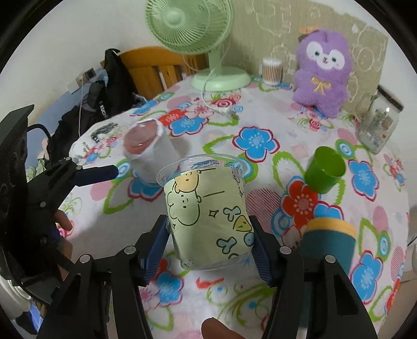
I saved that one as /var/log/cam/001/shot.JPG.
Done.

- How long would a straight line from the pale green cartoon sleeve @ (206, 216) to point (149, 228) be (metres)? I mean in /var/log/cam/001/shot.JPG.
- 0.135 metres
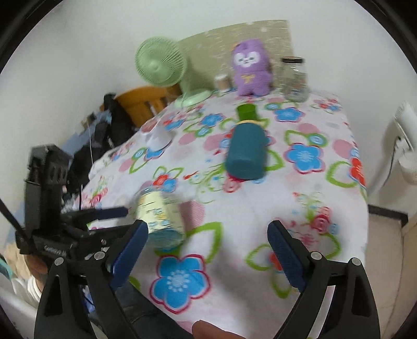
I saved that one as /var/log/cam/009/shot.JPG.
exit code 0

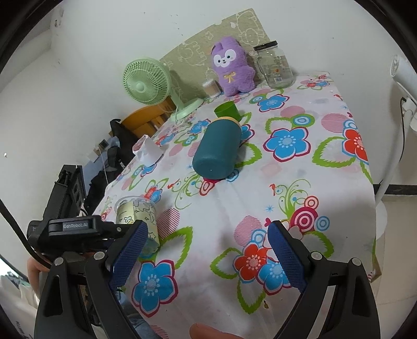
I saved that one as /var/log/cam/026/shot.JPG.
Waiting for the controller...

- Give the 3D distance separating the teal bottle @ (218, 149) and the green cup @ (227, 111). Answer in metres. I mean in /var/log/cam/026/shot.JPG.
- 0.154 metres
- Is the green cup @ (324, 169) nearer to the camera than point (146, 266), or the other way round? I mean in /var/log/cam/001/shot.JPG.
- Point (146, 266)
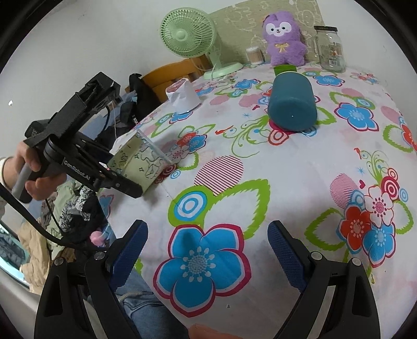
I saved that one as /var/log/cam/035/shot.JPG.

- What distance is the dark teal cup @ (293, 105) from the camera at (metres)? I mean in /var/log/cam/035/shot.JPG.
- 0.151 metres
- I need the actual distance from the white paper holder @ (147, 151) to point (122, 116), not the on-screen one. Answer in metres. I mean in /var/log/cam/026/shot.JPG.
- 0.939 metres
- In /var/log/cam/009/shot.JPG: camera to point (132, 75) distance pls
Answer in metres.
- 0.773 metres
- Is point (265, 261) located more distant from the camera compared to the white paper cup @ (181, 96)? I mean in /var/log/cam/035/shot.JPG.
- No
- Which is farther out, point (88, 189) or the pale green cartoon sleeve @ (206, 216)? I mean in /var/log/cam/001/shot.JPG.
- Point (88, 189)
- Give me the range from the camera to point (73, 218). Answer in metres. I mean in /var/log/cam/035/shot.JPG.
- 0.722 metres
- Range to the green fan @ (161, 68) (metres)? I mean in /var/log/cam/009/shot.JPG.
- 0.453 metres
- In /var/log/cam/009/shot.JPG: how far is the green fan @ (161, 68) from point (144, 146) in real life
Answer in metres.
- 0.294 metres
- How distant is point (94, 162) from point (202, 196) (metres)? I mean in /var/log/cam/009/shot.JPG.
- 1.039 metres
